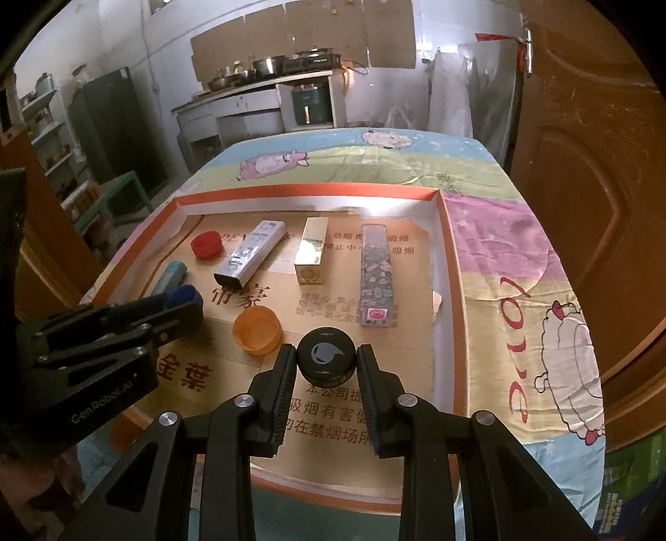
1. For my lab report, what is the width of the glittery floral box?
Close to 0.8in.
2. What distance separates the black cap at (326, 357) from the orange cap at (256, 329)?
About 2.2in apart.
3. The kitchen counter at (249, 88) from the glittery floral box at (376, 274), distance?
Roughly 64.2in in a straight line.
